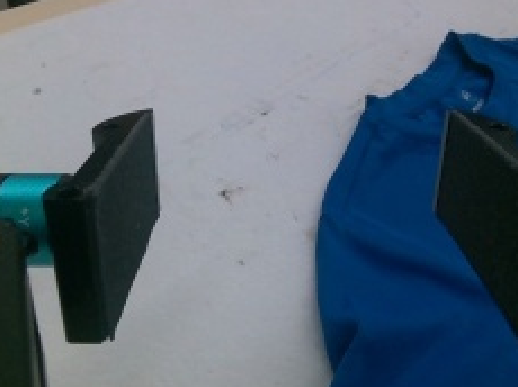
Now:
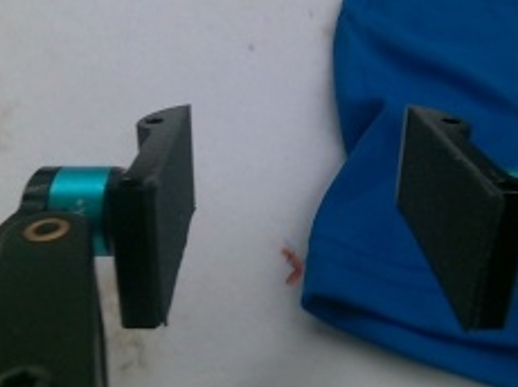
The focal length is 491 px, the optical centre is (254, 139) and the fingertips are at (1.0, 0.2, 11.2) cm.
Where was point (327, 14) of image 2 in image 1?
[310, 216]
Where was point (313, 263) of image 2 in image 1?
out of view
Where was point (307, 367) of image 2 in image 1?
out of view
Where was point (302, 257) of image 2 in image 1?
out of view
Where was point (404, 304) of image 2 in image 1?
out of view
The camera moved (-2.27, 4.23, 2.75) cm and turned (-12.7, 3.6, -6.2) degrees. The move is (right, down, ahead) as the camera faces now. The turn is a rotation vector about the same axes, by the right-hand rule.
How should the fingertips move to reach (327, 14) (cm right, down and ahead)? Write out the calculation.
Same point in image 1: (310, 216)
Lens distortion: small
With the camera's turn undone = (310, 216) rotated by (12.7, -3.6, 6.2) degrees = (276, 110)
Disparity in y = 110 - 14 = 96 px
Pixels from centre = 110 - 139 = -29 px
Depth = (focal length * move down - pixels from centre * move ahead) / disparity = (491 * 4.23 - (-29) * 2.75) / 96 = (2076.93 - (-79.75)) / 96 = 2156.68 / 96 = 22.5 cm
Right of the camera = (x - centre x) * depth / focal length = (327 - 254) * 22.5 / 491 = 3.3 cm
Down from the camera = (y - centre y) * depth / focal length = (14 - 139) * 22.5 / 491 = -5.7 cm
Offset = (right, down, depth) - fingertips = (3.3, -5.7, 22.5) - (1.0, 0.2, 11.2) = (2.3, -5.9, 11.3) cm
Between the fingers? no
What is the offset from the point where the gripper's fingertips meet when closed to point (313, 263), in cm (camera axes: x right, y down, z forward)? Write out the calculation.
Same point in image 1: out of view, so can't triangulate
Estimated depth ~ 14.8 cm
Right of the camera = (x - centre x) * depth / focal length = (313 - 254) * 14.8 / 491 = 1.8 cm
Down from the camera = (y - centre y) * depth / focal length = (263 - 139) * 14.8 / 491 = 3.7 cm
Offset = (right, down, depth) - fingertips = (1.8, 3.7, 14.8) - (1.0, 0.2, 11.2) = (0.8, 3.5, 3.6) cm
Between the fingers? no
